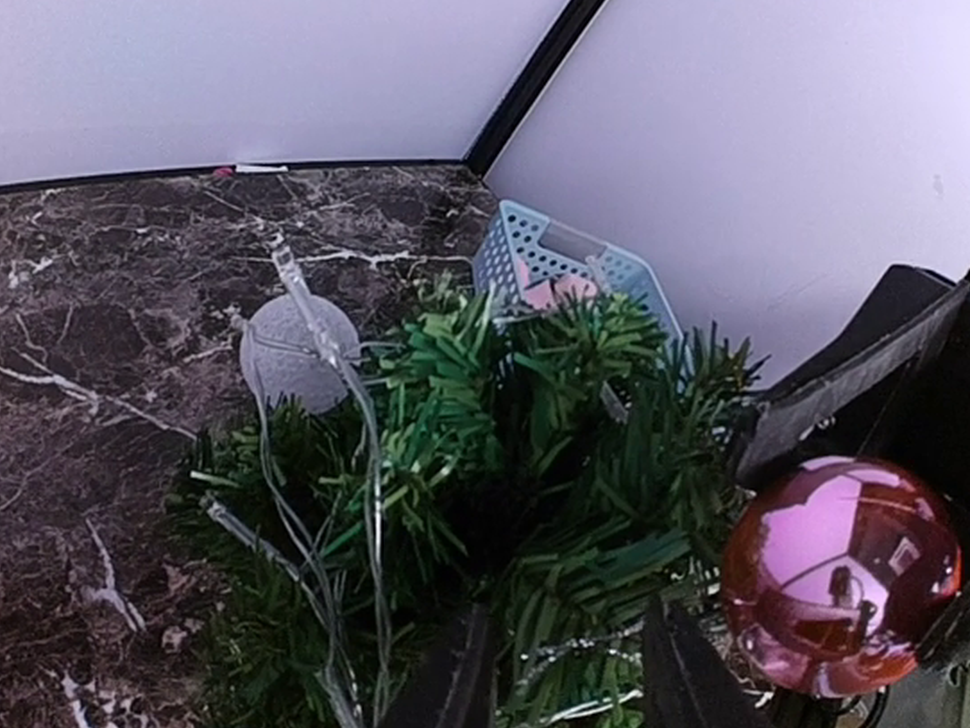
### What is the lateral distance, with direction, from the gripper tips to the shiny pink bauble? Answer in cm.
Estimate: 4.6 cm to the right.

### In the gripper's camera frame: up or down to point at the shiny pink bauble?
Up, in the camera frame.

